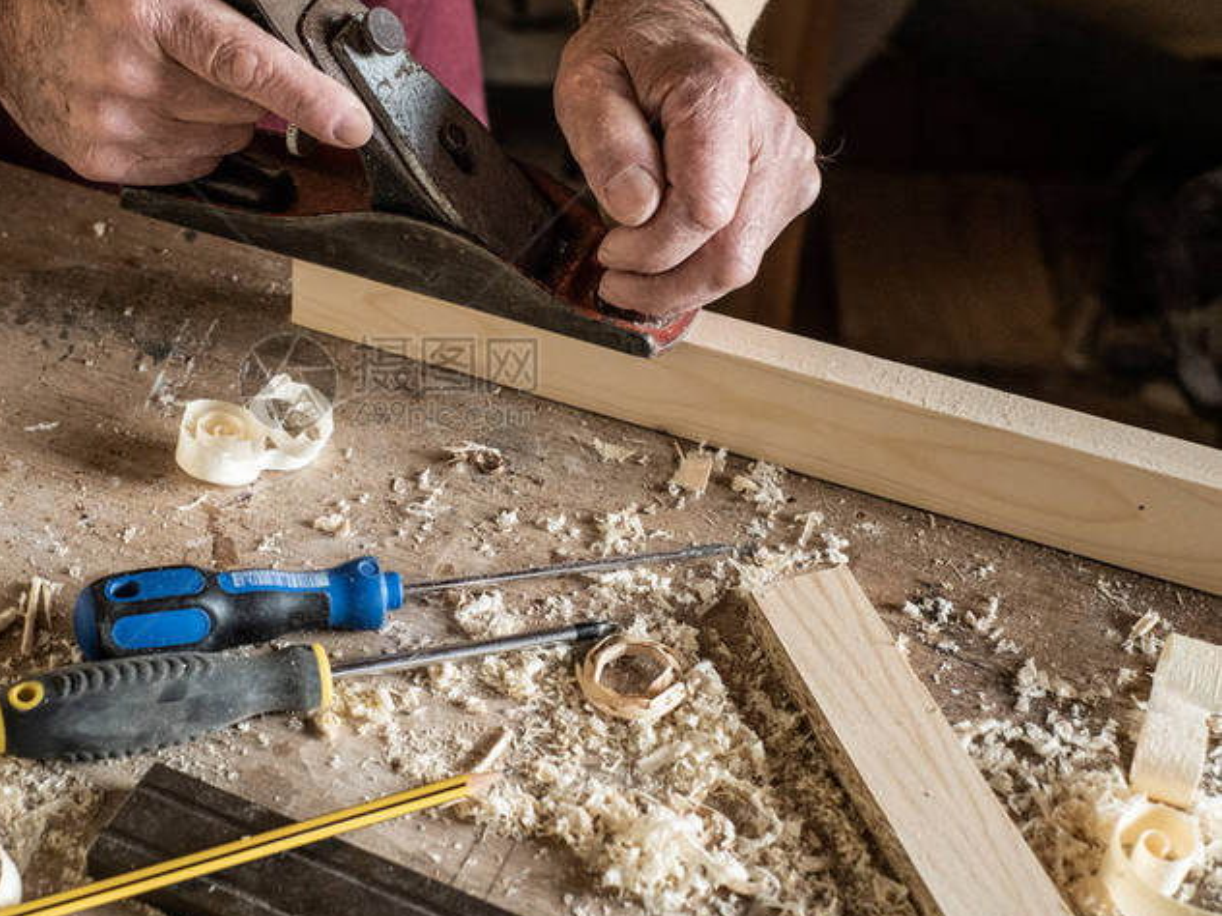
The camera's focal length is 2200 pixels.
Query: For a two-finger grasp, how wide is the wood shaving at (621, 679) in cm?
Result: Approximately 4 centimetres
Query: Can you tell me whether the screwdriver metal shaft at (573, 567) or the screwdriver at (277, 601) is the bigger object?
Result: The screwdriver
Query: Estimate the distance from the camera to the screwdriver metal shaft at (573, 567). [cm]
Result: Approximately 75 centimetres
